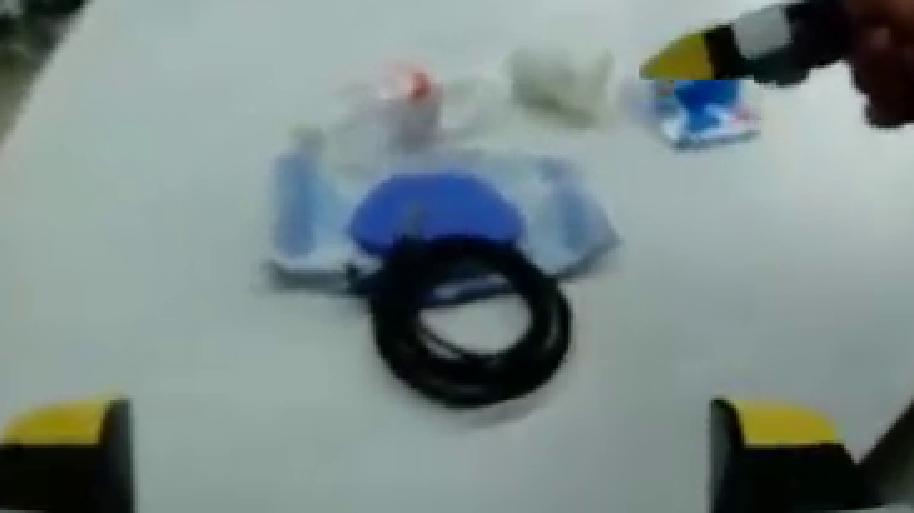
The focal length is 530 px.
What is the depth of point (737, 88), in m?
0.475
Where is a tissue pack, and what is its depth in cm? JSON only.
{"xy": [699, 116], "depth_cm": 46.2}
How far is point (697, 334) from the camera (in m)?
0.283
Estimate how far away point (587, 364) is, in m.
0.270
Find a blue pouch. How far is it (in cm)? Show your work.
Pixel: (444, 213)
Edges: (352, 219), (509, 203)
Apparent size = sqrt((509 - 352)**2 + (219 - 203)**2) = 158 px
Actual size ~ 10.5 cm
Distance = focal length * actual size / apparent size = 530 * 10.5 / 158 = 35.2 cm
